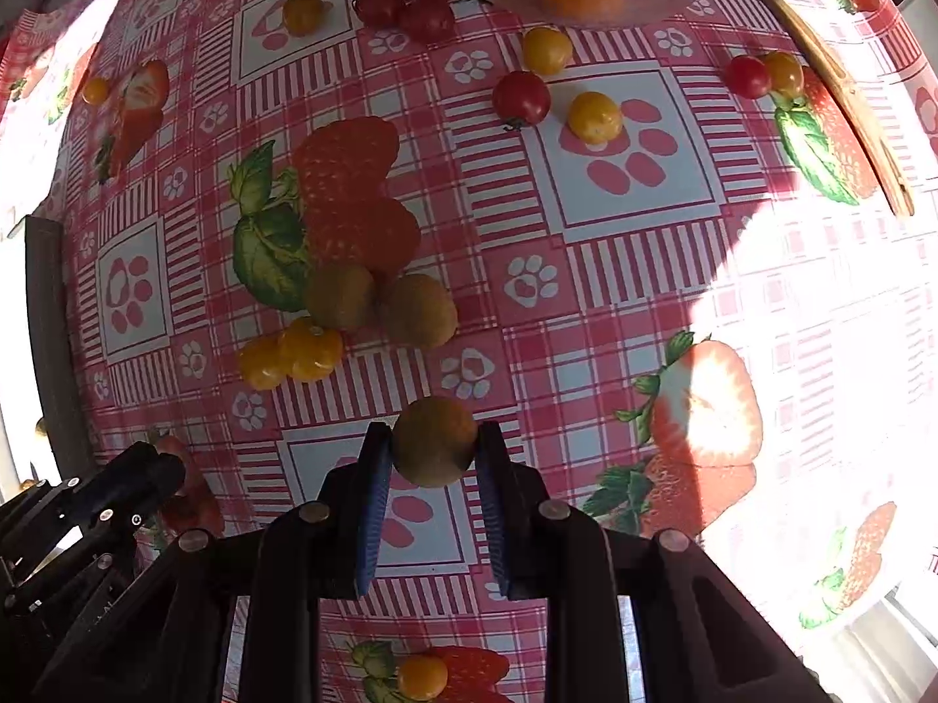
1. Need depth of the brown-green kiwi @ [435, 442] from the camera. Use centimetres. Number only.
10.5
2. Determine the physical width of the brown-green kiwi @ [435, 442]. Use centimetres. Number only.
2.2
